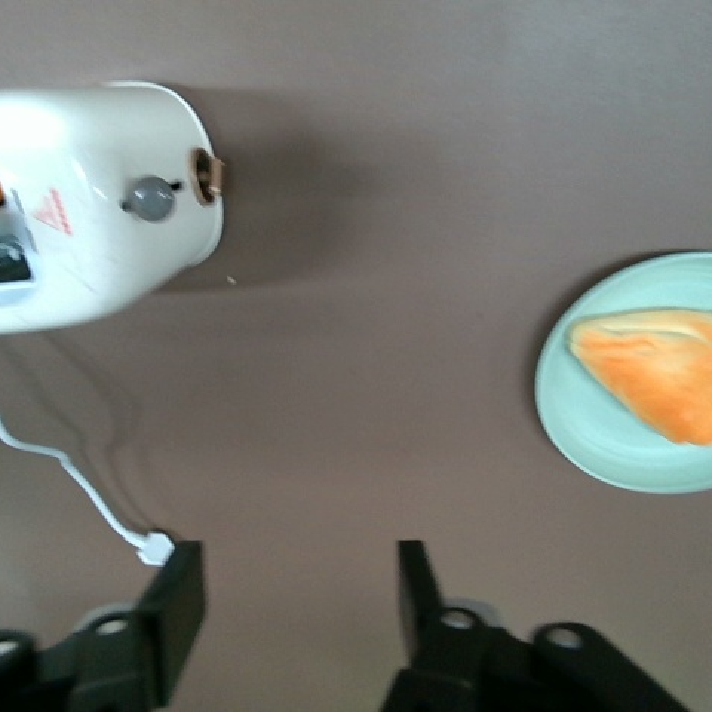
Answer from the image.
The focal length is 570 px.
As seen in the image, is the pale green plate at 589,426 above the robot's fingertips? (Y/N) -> Y
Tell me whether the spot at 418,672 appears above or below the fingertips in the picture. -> below
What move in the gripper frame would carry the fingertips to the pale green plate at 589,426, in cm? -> right: 21.1 centimeters, then down: 4.2 centimeters, then forward: 30.7 centimeters
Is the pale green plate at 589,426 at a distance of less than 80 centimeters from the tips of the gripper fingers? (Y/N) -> Y
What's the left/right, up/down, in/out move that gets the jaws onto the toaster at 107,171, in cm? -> left: 11.2 centimeters, then up: 13.1 centimeters, then forward: 15.9 centimeters
